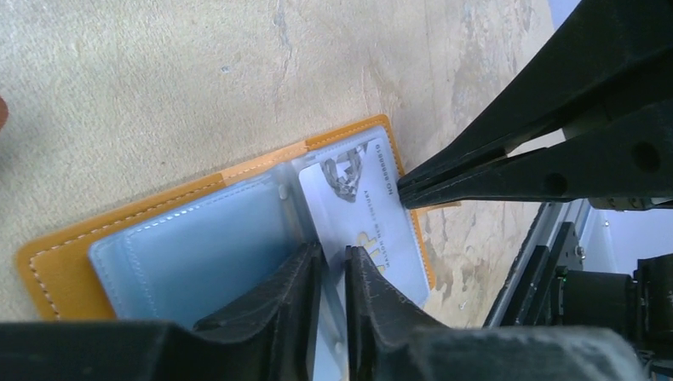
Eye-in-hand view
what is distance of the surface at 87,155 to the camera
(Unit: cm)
10.5cm
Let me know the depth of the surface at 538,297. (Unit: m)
0.327m
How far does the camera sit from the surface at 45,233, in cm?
9.8cm
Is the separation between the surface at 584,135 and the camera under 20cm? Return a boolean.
true
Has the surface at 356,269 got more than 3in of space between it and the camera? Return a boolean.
true
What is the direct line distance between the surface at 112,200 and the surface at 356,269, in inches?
2.9in
